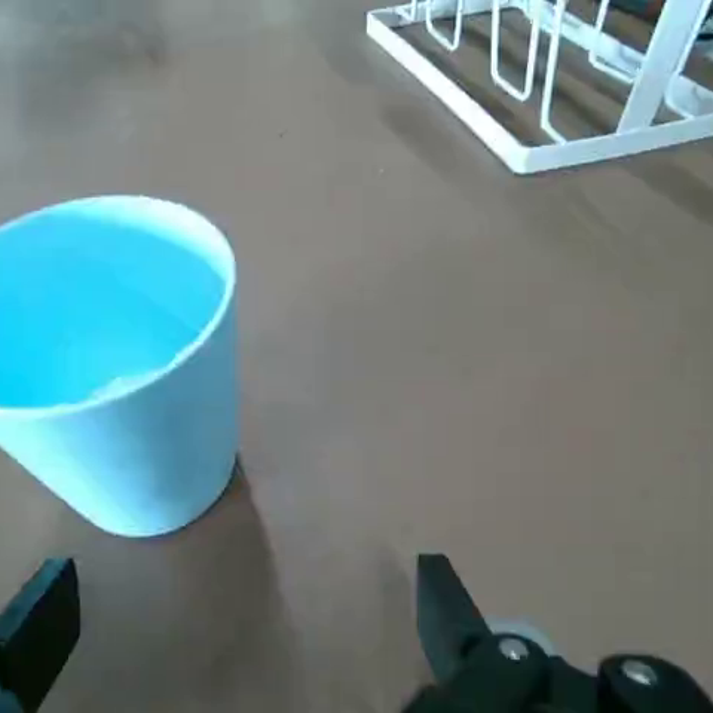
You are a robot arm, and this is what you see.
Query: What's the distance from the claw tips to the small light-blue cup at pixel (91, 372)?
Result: roughly 8.6 centimeters
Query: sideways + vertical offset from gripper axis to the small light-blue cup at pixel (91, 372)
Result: 5.8 centimeters left; 4.5 centimeters up
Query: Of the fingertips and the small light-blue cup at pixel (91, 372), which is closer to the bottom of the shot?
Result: the fingertips
